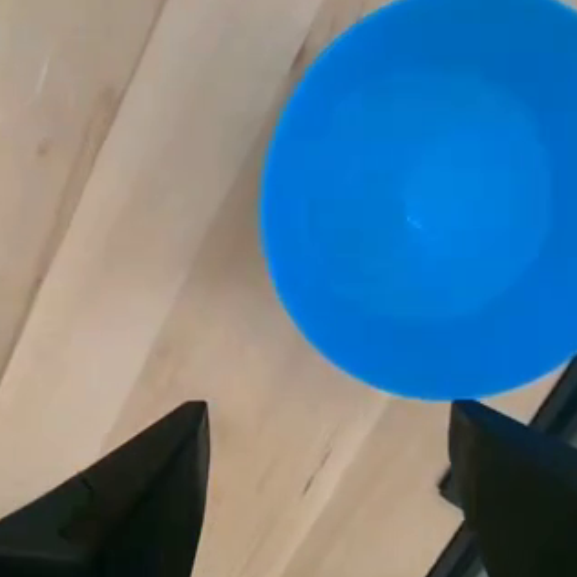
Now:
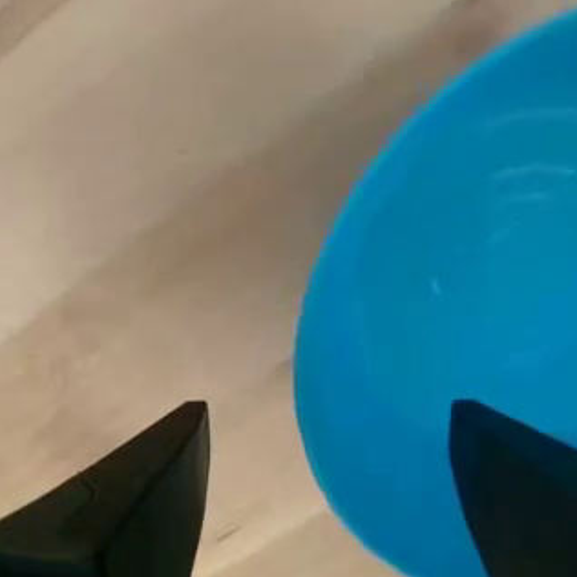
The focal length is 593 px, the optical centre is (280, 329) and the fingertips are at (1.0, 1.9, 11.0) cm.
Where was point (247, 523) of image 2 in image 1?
[335, 443]
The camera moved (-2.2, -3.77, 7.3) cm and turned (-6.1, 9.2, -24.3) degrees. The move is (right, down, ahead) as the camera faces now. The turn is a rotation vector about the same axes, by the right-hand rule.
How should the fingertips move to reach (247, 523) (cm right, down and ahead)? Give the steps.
Same point in image 1: (335, 443)
Lens distortion: small
With the camera's turn undone = (335, 443) rotated by (6.1, -9.2, 24.3) degrees = (204, 373)
Shift in y = 373 - 523 = -150 px
Pixels from centre = 373 - 329 = 44 px
Depth = (focal length * move down - pixels from centre * move ahead) / shift = (593 * (-3.77) - 44 * 7.3) / (-150) = (-2235.61 - 321.2) / (-150) = -2556.81 / (-150) = 17.0 cm
Right of the camera = (x - centre x) * depth / focal length = (247 - 280) * 17.0 / 593 = -0.9 cm
Down from the camera = (y - centre y) * depth / focal length = (523 - 329) * 17.0 / 593 = 5.6 cm
From the fingertips = (right, down, depth) - fingertips = (-0.9, 5.6, 17.0) - (1.0, 1.9, 11.0) = (-1.9, 3.7, 6.0) cm
Between the fingers? no
